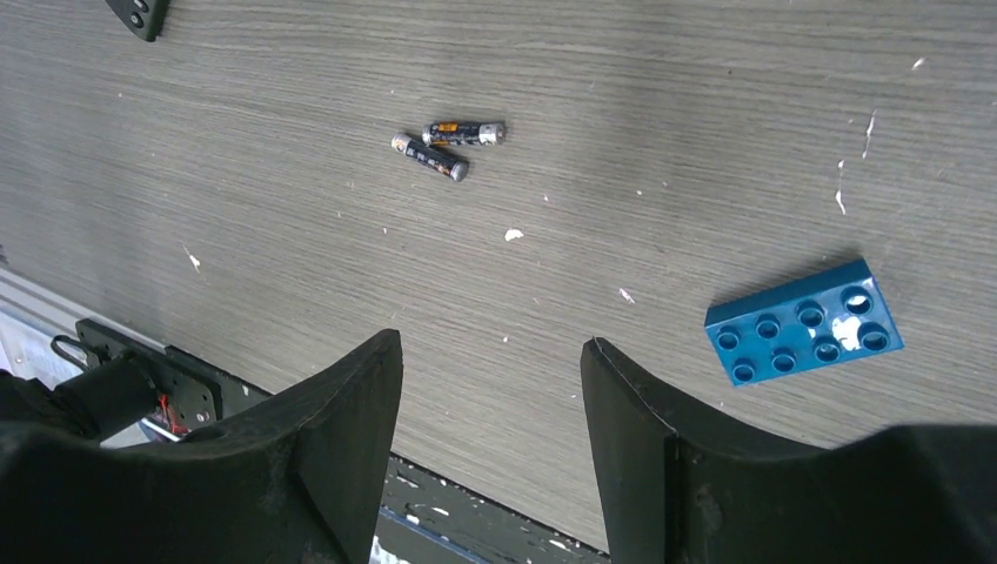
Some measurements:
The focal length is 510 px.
Input: Suppose the robot spins its wrist half a turn around the camera's viewing axis. Would the blue block seen at (811, 323) then appear left or right of the battery seen at (445, 163)?
Output: Left.
Input: Taking x to grow rightward, would the offset dx = x_object - x_centre for the blue block seen at (811, 323) be negative or positive?
Output: Positive.
